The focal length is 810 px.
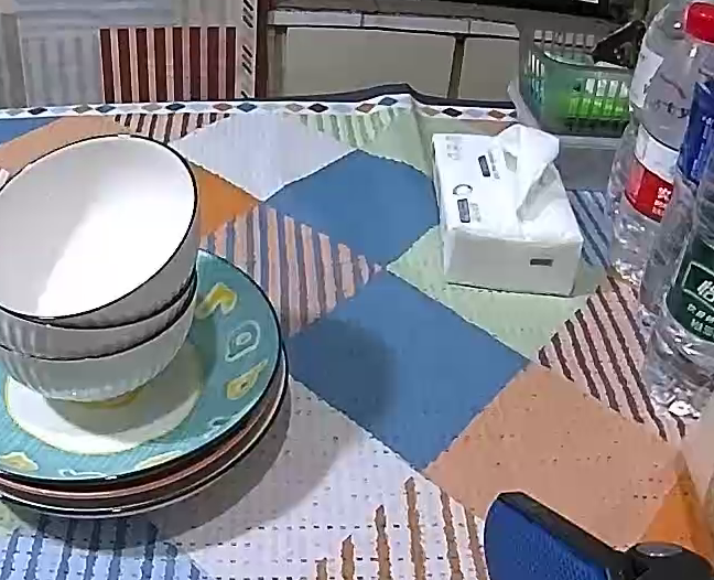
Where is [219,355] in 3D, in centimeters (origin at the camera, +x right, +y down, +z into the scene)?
(-7.6, 3.6, 45.2)

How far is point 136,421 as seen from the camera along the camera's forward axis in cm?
40.8

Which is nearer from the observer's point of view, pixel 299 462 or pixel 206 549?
pixel 206 549

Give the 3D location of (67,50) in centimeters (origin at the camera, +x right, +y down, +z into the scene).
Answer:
(-51.1, -43.9, 137.9)

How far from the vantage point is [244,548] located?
0.38 metres

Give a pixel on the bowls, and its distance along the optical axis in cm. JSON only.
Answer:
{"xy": [83, 260], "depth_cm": 40.5}

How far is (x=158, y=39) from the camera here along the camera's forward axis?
1.40 m

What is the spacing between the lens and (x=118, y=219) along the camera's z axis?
408mm

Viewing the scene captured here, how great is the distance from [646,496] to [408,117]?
43.3cm

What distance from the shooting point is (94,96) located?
1.44 metres

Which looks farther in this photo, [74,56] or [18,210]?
[74,56]

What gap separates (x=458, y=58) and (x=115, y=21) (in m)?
0.63

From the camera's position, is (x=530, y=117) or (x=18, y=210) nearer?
(x=18, y=210)

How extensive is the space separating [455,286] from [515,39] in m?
1.05

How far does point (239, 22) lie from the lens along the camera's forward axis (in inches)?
54.87

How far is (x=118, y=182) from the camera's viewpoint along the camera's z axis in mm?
410

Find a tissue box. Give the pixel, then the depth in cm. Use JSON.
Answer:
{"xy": [507, 216], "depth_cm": 54.2}

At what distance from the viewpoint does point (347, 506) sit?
1.346 ft

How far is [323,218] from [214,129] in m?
0.17
